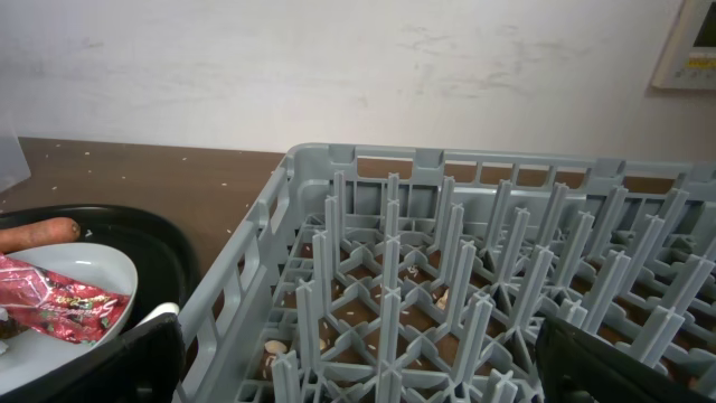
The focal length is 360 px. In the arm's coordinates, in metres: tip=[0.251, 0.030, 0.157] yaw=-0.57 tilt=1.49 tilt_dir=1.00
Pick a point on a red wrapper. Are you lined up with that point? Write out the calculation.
Red wrapper: at (53, 303)
Going straight down, the gripper lands: below the picture
Gap right in the picture ≈ -0.250 m
Gap up in the picture ≈ 0.149 m
Picture right, in the arm's axes = (cos(yaw), sin(yaw)) = (cos(-0.57), sin(-0.57)) = (0.842, -0.540)
Picture up, in the arm's axes = (-sin(yaw), cos(yaw)) = (0.540, 0.842)
Move = gap right × picture right + gap up × picture up = -0.250 × (0.842, -0.540) + 0.149 × (0.540, 0.842) = (-0.130, 0.260) m
Goal = tip + move = (0.251, 0.030) + (-0.130, 0.260) = (0.121, 0.290) m
Distance to move = √((-0.130)² + 0.260²) = 0.291 m
Lined up (within 0.02 m)? 0.291 ≥ 0.02, so no
